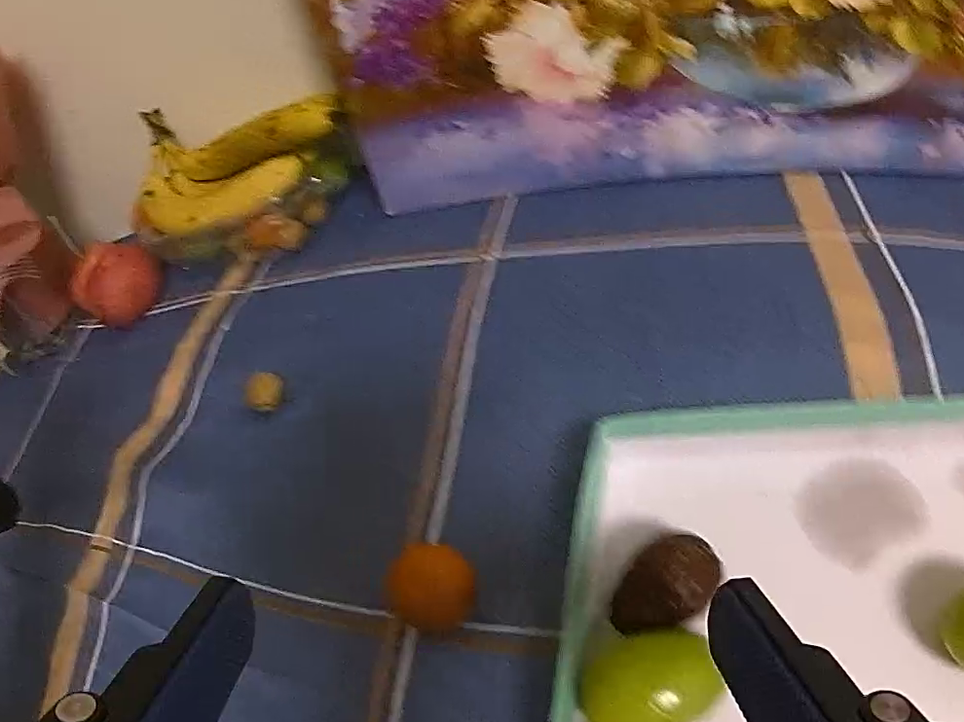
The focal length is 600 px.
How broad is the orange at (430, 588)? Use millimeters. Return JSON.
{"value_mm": 36}
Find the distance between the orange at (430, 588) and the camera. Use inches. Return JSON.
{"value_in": 8.8}
